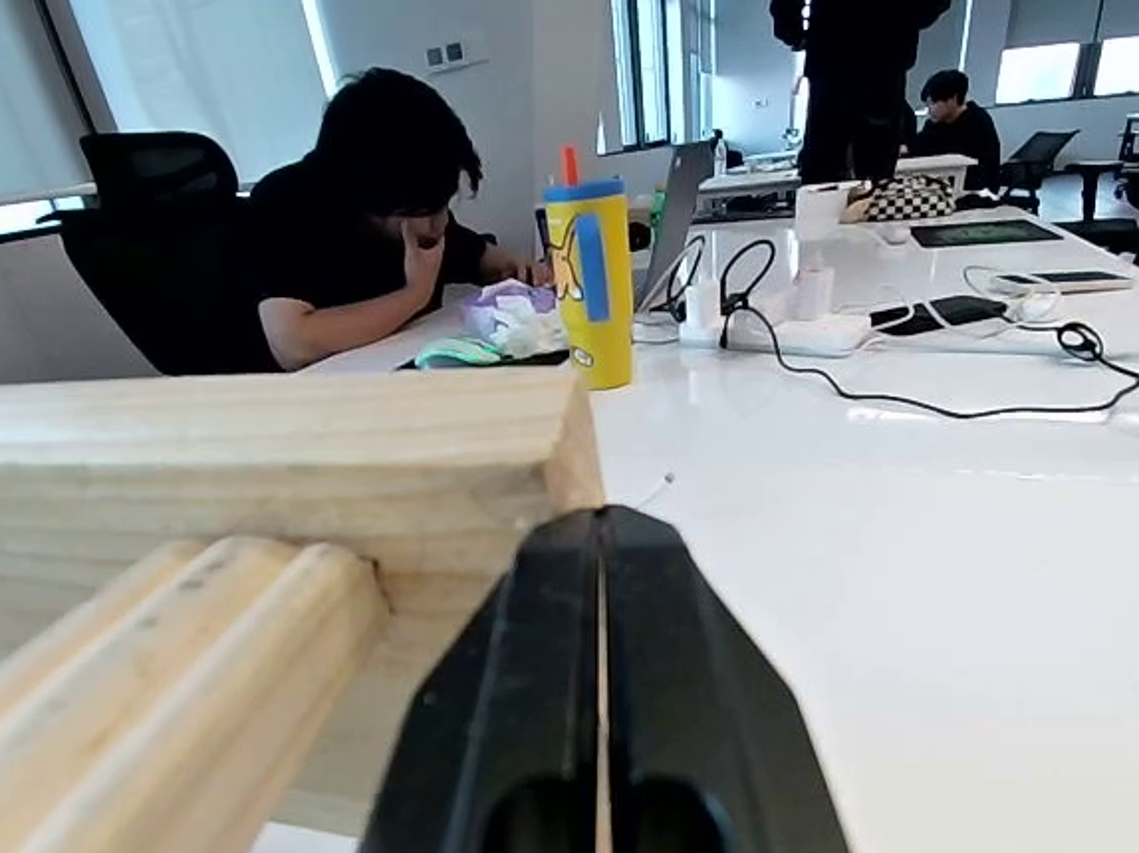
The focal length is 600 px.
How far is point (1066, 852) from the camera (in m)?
0.205
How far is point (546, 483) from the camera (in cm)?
9.6
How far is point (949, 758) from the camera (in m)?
0.242
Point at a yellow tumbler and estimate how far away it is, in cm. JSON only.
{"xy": [586, 213], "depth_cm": 57.5}
